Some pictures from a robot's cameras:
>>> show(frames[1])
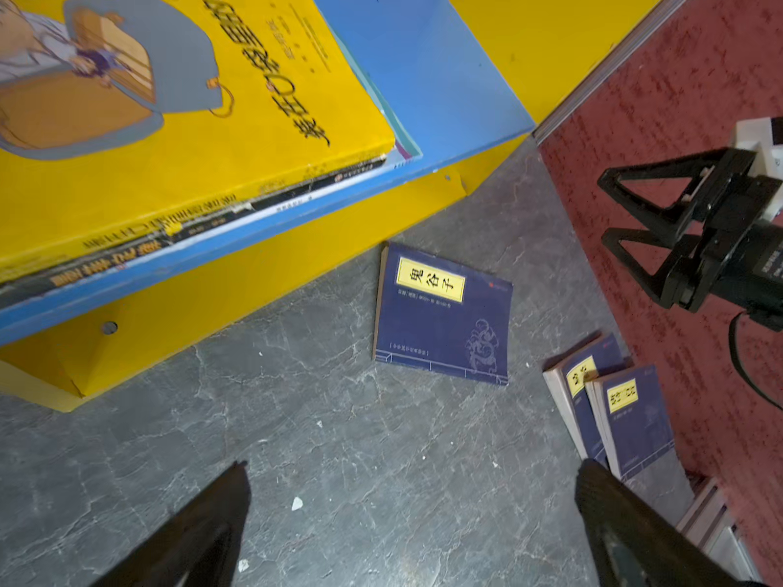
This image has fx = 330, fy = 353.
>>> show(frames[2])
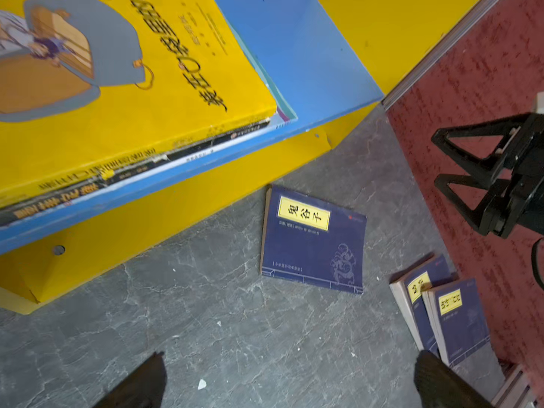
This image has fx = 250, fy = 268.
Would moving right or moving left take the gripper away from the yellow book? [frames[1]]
right

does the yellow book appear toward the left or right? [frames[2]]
left

